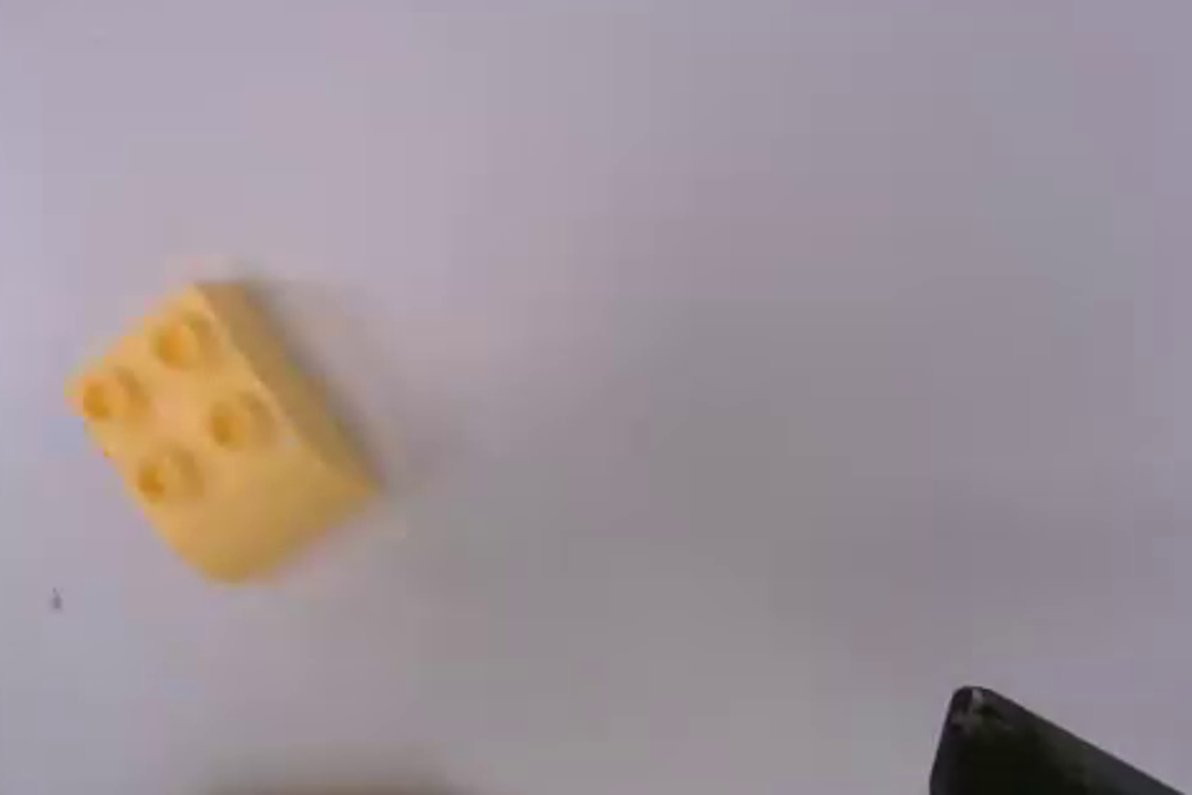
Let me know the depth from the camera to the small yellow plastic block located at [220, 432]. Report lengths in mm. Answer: 159
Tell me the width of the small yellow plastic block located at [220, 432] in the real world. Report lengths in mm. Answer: 35
